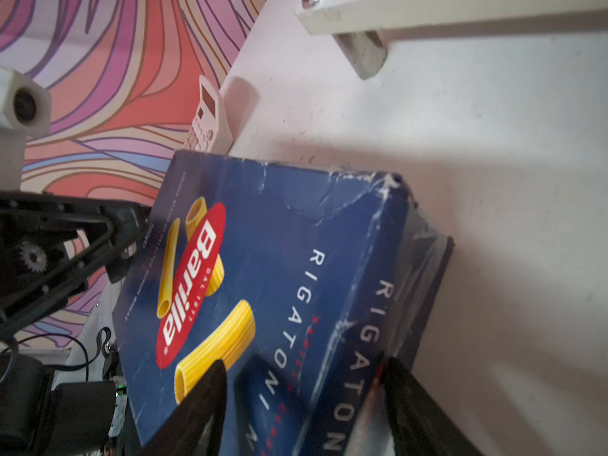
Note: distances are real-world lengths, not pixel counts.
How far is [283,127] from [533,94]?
190 millimetres

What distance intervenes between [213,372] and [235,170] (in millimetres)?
93

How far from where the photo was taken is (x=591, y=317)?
0.289ft

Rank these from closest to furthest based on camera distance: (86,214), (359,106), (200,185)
(86,214)
(200,185)
(359,106)

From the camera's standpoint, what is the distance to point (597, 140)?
9.9cm

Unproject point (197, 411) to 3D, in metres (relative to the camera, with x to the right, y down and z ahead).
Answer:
(-0.029, 0.047, 0.070)

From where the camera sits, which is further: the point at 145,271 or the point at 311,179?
the point at 145,271

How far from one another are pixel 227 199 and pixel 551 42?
17.1 centimetres

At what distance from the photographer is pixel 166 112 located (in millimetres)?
455

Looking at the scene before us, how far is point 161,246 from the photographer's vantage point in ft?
0.606

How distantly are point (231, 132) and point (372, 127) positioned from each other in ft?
0.647

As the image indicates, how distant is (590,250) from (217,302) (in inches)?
5.80

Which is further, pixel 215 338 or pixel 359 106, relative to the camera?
pixel 359 106

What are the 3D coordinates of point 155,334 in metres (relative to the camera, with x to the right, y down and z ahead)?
(-0.089, 0.060, 0.153)

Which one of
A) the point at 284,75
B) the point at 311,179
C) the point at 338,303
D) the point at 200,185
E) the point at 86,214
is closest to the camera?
the point at 338,303

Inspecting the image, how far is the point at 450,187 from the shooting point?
0.129 m

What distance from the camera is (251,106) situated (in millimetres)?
319

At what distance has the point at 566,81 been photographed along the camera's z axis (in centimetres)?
11.1

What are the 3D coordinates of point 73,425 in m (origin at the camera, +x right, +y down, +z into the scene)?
(-0.222, 0.177, 0.243)

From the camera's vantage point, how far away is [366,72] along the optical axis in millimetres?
190

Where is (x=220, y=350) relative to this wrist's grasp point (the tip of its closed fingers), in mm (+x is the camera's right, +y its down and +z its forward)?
(-33, -2, 13)

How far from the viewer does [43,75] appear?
360mm

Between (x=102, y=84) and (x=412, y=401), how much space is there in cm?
54.1

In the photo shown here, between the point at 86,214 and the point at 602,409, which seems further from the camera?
the point at 86,214

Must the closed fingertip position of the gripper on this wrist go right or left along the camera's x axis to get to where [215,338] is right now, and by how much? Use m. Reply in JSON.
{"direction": "left", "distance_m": 0.037}

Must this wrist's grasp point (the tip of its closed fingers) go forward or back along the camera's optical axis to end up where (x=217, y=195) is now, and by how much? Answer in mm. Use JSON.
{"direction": "forward", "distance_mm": 52}

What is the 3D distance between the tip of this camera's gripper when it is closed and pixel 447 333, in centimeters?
6.8
